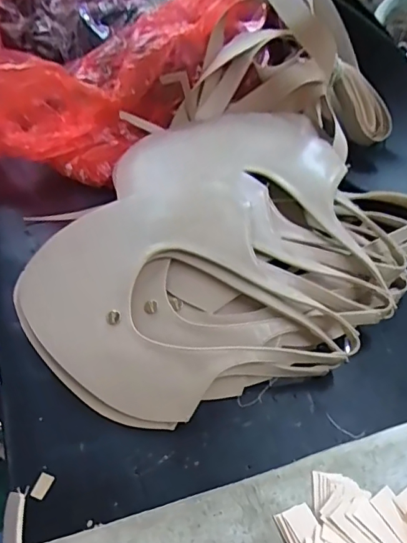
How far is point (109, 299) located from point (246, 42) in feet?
0.81

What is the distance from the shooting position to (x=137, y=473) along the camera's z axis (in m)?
0.30

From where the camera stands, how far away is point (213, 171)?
41.3 cm

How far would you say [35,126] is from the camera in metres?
0.44

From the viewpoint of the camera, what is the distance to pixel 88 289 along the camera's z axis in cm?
35.2

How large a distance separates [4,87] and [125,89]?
0.313 feet

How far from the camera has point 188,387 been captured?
319mm

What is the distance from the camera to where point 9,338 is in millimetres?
365

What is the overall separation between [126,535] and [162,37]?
385 mm

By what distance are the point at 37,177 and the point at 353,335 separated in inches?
11.77

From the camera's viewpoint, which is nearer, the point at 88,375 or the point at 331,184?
the point at 88,375

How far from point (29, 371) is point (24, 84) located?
0.22m

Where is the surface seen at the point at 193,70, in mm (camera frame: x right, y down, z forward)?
(-9, -159, 470)

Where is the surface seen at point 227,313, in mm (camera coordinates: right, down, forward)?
(17, 35, 354)

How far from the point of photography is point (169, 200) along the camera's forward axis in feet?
1.27

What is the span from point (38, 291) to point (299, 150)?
237mm

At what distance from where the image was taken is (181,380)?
0.32 metres

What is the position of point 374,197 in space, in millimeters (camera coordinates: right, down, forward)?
(142, -53, 432)

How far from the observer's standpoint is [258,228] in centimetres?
37.7
